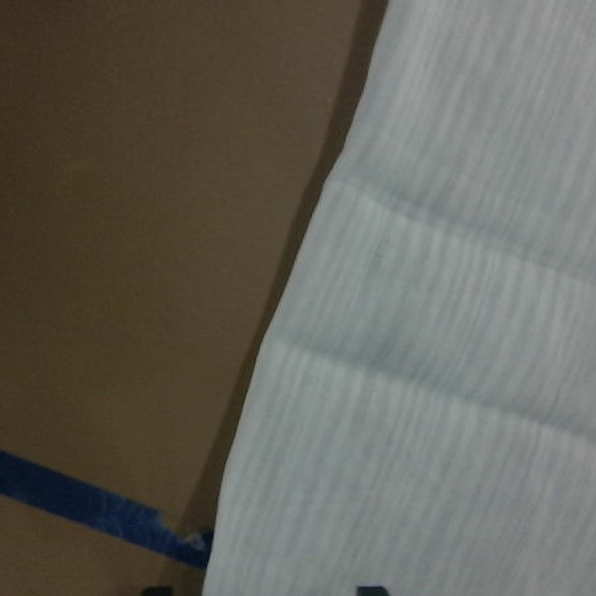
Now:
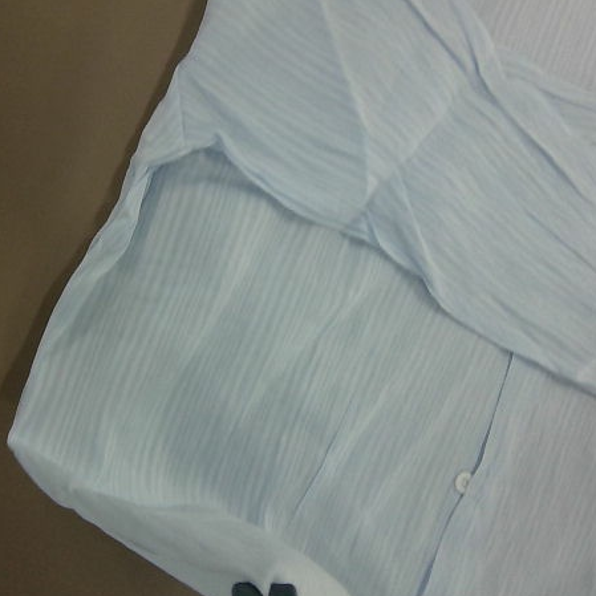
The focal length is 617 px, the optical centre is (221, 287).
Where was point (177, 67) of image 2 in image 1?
out of view
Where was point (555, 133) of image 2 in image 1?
out of view
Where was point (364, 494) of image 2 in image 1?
out of view
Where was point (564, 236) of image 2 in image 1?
out of view
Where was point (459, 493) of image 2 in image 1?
out of view
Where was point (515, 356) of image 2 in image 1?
out of view
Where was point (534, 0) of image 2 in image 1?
out of view
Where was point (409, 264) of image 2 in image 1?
out of view
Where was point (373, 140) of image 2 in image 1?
out of view
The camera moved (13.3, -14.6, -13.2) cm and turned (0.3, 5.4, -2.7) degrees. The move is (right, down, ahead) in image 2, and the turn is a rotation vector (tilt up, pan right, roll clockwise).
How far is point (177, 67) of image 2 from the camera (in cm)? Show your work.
Match in image 1: out of view, so can't triangulate
Estimated depth: about 31.9 cm
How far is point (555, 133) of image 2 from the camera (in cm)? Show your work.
Match in image 1: out of view, so can't triangulate
Estimated depth: about 37.2 cm
